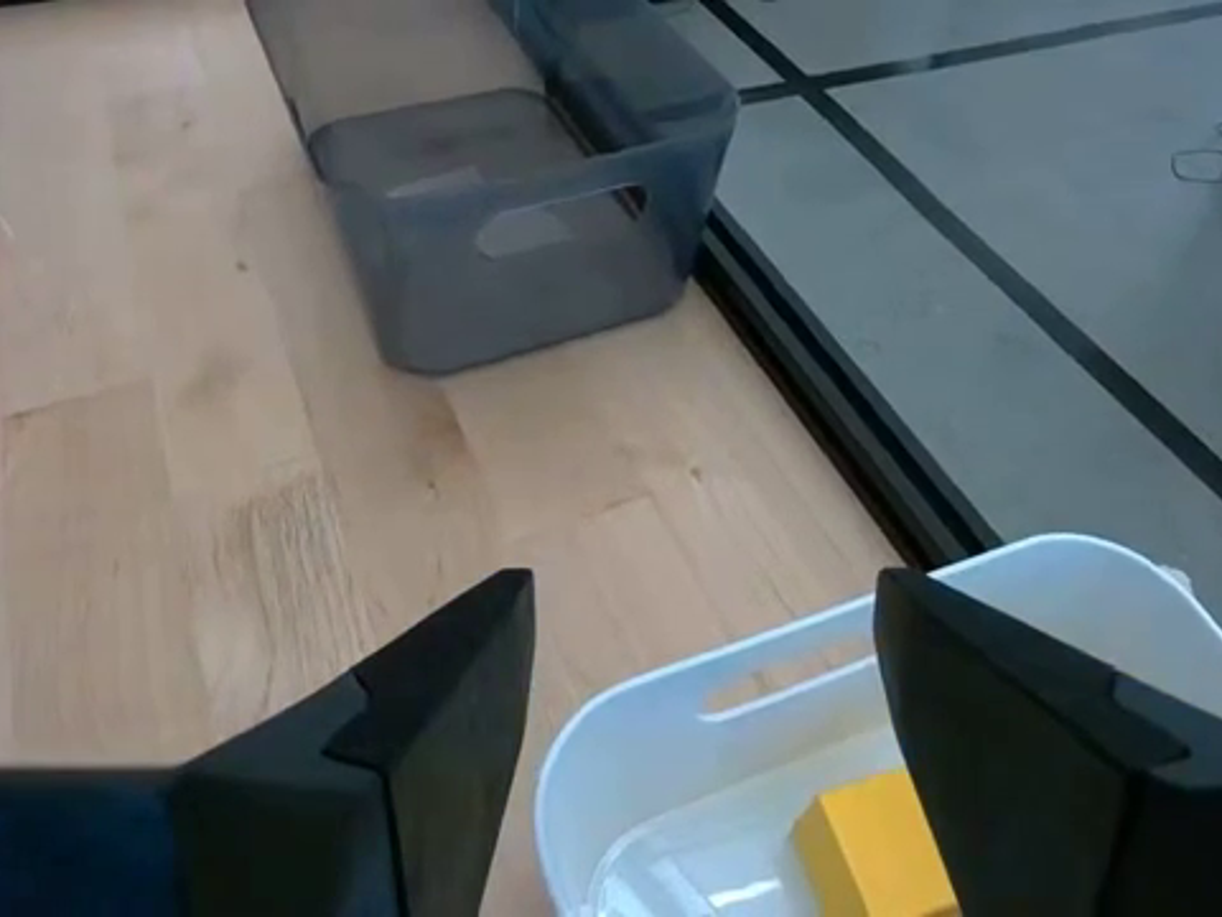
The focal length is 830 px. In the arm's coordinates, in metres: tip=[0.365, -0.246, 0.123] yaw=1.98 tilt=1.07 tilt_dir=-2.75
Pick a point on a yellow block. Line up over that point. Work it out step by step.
Yellow block: at (889, 846)
Spot straight below the gripper: (653, 861)
Gap right in the picture ≈ 0.049 m
Gap up in the picture ≈ -0.005 m
Picture right, in the arm's axes = (cos(yaw), sin(yaw)) = (cos(1.98), sin(1.98)) = (-0.398, 0.917)
Picture up, in the arm's axes = (-sin(yaw), cos(yaw)) = (-0.917, -0.398)
Move = gap right · picture right + gap up · picture up = 0.049 · (-0.398, 0.917) + (-0.005) · (-0.917, -0.398) = (-0.015, 0.047) m
New position = tip + move = (0.365, -0.246) + (-0.015, 0.047) = (0.350, -0.199) m
Length of the move = √((-0.015)² + 0.047²) = 0.049 m
Lined up to begin with (within 0.02 m)? 0.049 ≥ 0.02, so no
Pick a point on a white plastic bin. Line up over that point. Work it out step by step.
White plastic bin: at (1080, 612)
Spot straight below the gripper: (653, 861)
Gap right in the picture ≈ 0.089 m
Gap up in the picture ≈ 0.033 m
Picture right, in the arm's axes = (cos(yaw), sin(yaw)) = (cos(1.98), sin(1.98)) = (-0.398, 0.917)
Picture up, in the arm's axes = (-sin(yaw), cos(yaw)) = (-0.917, -0.398)
Move = gap right · picture right + gap up · picture up = 0.089 · (-0.398, 0.917) + 0.033 · (-0.917, -0.398) = (-0.066, 0.068) m
New position = tip + move = (0.365, -0.246) + (-0.066, 0.068) = (0.299, -0.178) m
Length of the move = √((-0.066)² + 0.068²) = 0.095 m
Lined up to begin with (within 0.02 m)? 0.095 ≥ 0.02, so no
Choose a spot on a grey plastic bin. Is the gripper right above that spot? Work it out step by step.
Grey plastic bin: at (505, 217)
Spot straight below the gripper: (653, 861)
Gap right in the picture ≈ -0.048 m
Gap up in the picture ≈ 0.167 m
Picture right, in the arm's axes = (cos(yaw), sin(yaw)) = (cos(1.98), sin(1.98)) = (-0.398, 0.917)
Picture up, in the arm's axes = (-sin(yaw), cos(yaw)) = (-0.917, -0.398)
Move = gap right · picture right + gap up · picture up = -0.048 · (-0.398, 0.917) + 0.167 · (-0.917, -0.398) = (-0.134, -0.110) m
New position = tip + move = (0.365, -0.246) + (-0.134, -0.110) = (0.231, -0.356) m
Length of the move = √((-0.134)² + (-0.110)²) = 0.173 m
Lined up (within 0.02 m)? 0.173 ≥ 0.02, so no
